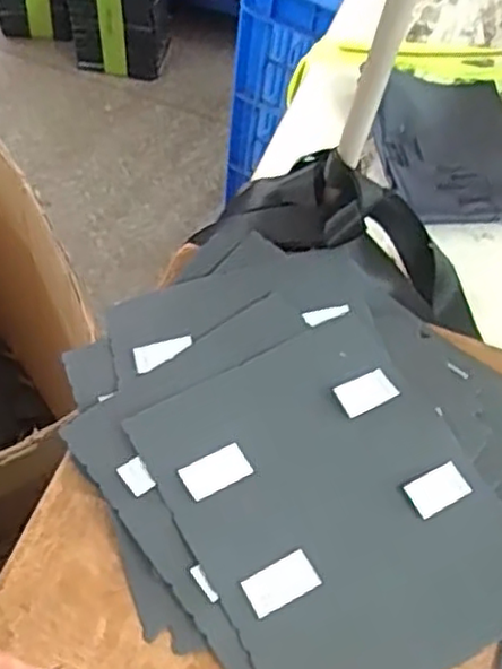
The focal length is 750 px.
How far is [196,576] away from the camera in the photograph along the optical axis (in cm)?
38.2

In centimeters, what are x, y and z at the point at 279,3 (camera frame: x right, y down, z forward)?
(3.7, -44.5, 103.3)

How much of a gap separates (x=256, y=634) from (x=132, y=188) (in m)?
1.47

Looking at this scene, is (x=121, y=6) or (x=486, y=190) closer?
(x=486, y=190)

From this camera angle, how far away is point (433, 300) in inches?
20.36

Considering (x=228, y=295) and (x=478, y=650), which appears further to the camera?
(x=228, y=295)

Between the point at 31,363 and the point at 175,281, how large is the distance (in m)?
0.90

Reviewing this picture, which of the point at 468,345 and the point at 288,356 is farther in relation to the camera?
the point at 468,345

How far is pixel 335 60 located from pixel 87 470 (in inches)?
18.03

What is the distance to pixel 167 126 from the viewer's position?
1.82 m

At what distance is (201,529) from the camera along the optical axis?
393mm

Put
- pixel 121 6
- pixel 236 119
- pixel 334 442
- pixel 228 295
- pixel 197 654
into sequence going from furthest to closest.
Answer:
pixel 121 6 > pixel 236 119 > pixel 228 295 > pixel 334 442 > pixel 197 654

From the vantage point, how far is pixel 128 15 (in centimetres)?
183.4

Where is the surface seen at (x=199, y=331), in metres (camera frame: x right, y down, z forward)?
(-0.032, -0.002, 0.466)

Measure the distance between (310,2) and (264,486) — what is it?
0.83 metres

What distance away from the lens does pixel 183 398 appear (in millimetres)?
435

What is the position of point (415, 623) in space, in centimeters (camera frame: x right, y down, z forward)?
(8.4, 14.9, 39.1)

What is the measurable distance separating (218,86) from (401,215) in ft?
4.77

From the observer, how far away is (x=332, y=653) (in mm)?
375

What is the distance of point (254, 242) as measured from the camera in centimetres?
50.0

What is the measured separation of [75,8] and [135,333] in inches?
64.96

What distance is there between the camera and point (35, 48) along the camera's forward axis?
2.01m

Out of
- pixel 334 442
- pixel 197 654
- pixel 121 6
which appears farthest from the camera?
pixel 121 6
